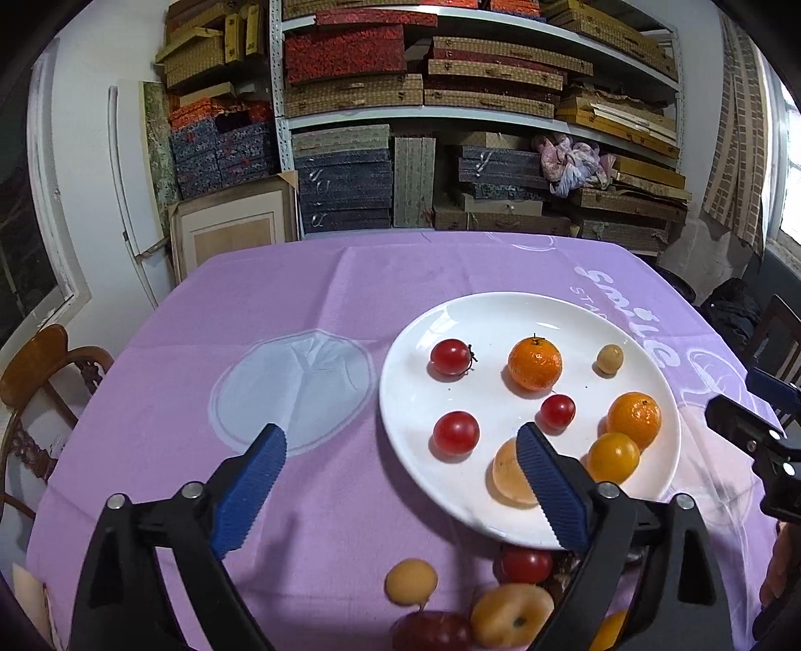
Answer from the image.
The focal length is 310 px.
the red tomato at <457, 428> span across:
1.2 inches
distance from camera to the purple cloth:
7.2 inches
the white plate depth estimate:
12.3 inches
